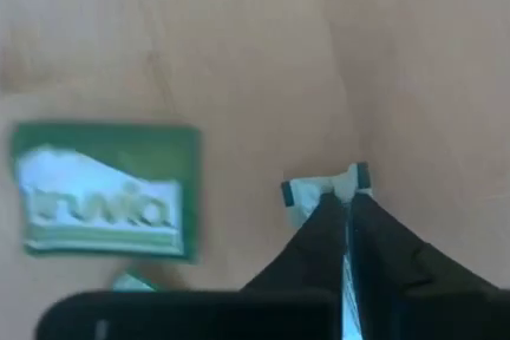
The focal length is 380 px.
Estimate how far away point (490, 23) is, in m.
0.10
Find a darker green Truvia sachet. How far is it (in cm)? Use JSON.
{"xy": [108, 206], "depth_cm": 11.1}
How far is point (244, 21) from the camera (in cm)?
10.6
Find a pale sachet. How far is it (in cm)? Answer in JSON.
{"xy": [331, 187], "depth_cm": 11.1}
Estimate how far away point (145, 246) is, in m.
0.11
